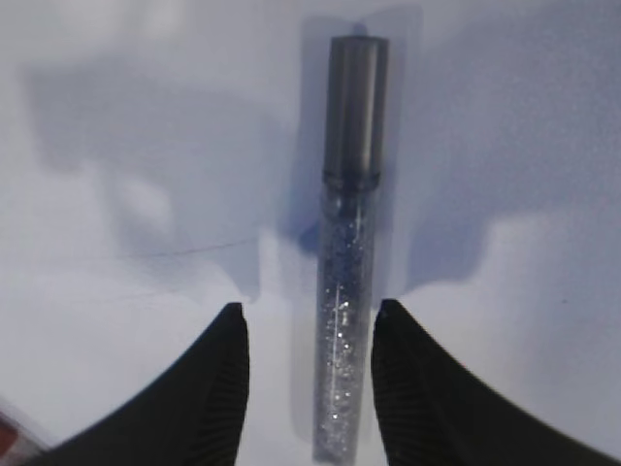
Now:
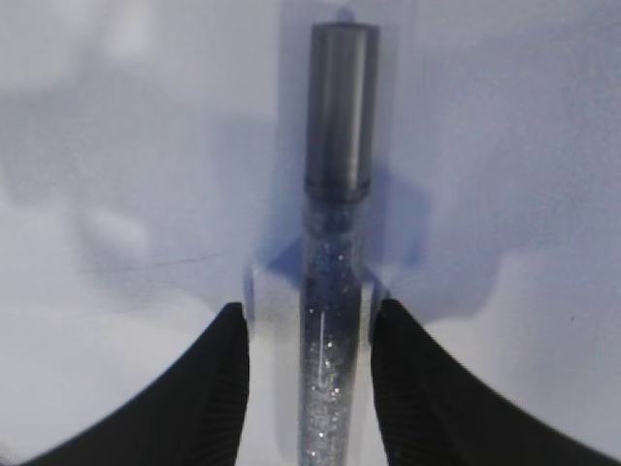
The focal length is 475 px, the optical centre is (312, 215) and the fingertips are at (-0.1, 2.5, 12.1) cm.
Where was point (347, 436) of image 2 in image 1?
[359, 412]
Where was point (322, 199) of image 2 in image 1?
[338, 189]
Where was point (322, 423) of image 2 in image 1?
[336, 398]
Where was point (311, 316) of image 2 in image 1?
[328, 296]
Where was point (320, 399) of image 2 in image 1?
[335, 374]
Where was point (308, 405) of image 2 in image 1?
[323, 380]
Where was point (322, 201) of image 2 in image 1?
[338, 190]
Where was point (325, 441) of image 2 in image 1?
[339, 415]
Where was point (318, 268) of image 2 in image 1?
[335, 250]
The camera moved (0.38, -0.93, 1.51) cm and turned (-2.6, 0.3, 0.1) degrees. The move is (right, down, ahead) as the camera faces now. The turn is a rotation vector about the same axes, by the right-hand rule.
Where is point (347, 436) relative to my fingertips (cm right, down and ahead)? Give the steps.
In image 1: (359, 412)
Lens distortion: small
Without the rotation = (359, 412) rotated by (2.6, -0.3, -0.1) degrees = (356, 387)
Shift in y = 387 - 436 = -49 px
Pixels from centre = 387 - 215 = 172 px
Depth = (focal length × move down - pixels from centre × move ahead) / shift = (475 × (-0.93) - 172 × 1.51) / (-49) = (-441.75 - 259.72) / (-49) = -701.47 / (-49) = 14.3 cm
Right of the camera = (x - centre x) × depth / focal length = (347 - 312) × 14.3 / 475 = 1.1 cm
Down from the camera = (y - centre y) × depth / focal length = (436 - 215) × 14.3 / 475 = 6.7 cm
Offset = (right, down, depth) - fingertips = (1.1, 6.7, 14.3) - (-0.1, 2.5, 12.1) = (1.2, 4.2, 2.2) cm
Between the fingers? no
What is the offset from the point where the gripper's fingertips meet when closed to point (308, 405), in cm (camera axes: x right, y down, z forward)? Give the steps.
In image 1: (323, 380)
Lens distortion: small
Without the rotation = (323, 380) rotated by (2.6, -0.3, -0.1) degrees = (321, 356)
Shift in y = 356 - 405 = -49 px
Pixels from centre = 356 - 215 = 141 px
Depth = (focal length × move down - pixels from centre × move ahead) / shift = (475 × (-0.93) - 141 × 1.51) / (-49) = (-441.75 - 212.91) / (-49) = -654.66 / (-49) = 13.4 cm
Right of the camera = (x - centre x) × depth / focal length = (308 - 312) × 13.4 / 475 = -0.1 cm
Down from the camera = (y - centre y) × depth / focal length = (405 - 215) × 13.4 / 475 = 5.4 cm
Offset = (right, down, depth) - fingertips = (-0.1, 5.4, 13.4) - (-0.1, 2.5, 12.1) = (0.0, 2.9, 1.3) cm
Between the fingers? no
